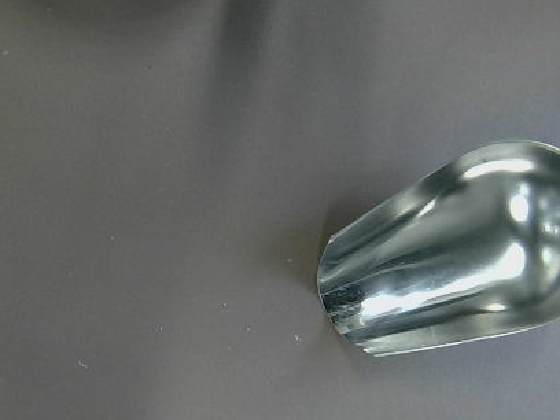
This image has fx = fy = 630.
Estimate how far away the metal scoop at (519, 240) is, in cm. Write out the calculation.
Real span ~ 9.6 cm
Edges: (475, 151), (557, 316)
Span in pixels = sqrt((557 - 475)**2 + (316 - 151)**2) = 184 px
Depth = focal length * real span / span in pixels = 630 * 9.6 / 184 = 32.9 cm
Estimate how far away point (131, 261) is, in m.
0.350
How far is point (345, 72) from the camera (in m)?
0.360
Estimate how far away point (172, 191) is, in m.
0.352
